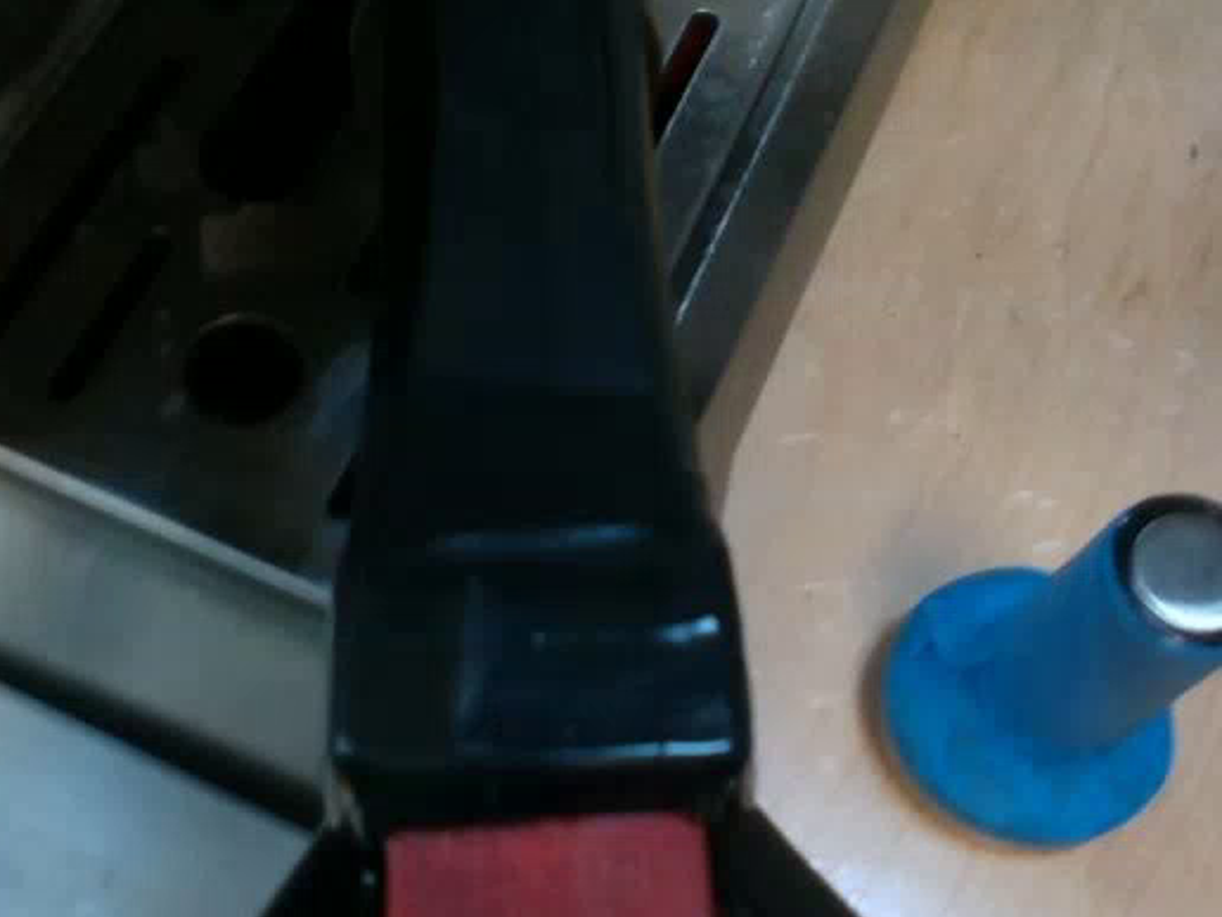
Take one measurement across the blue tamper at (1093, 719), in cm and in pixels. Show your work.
Actual size ≈ 4.6 cm
Edges: (1030, 568), (1133, 815)
Size in pixels = √((1133 - 1030)² + (815 - 568)²) = 268 px
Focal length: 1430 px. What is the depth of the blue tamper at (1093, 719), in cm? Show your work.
Depth = focal length · actual size / size in pixels = 1430 · 4.6 / 268 = 24.5 cm
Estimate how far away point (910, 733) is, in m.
0.253
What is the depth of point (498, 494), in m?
0.096
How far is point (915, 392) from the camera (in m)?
0.294
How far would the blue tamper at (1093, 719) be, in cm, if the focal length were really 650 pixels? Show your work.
Depth = focal length · actual size / size in pixels = 650 · 4.6 / 268 = 11.2 cm
